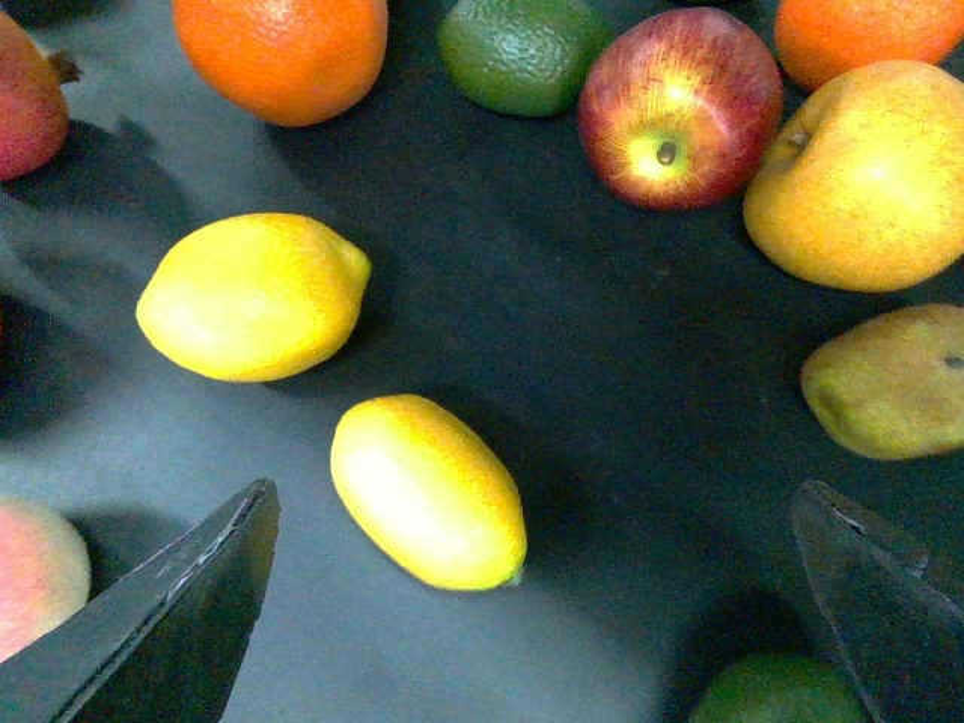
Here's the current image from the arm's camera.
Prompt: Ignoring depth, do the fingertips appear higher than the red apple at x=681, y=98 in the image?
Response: nope

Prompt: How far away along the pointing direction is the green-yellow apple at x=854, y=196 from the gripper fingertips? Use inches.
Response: 5.6

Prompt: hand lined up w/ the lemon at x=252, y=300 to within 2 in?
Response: nope

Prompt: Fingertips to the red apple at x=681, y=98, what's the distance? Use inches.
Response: 7.5

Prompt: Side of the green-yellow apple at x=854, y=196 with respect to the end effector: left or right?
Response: right

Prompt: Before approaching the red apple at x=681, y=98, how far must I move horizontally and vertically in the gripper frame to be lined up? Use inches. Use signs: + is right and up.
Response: [2.7, 1.8]

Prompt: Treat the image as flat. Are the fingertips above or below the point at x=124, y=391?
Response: below

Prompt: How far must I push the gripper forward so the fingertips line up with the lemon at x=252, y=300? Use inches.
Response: 4.8

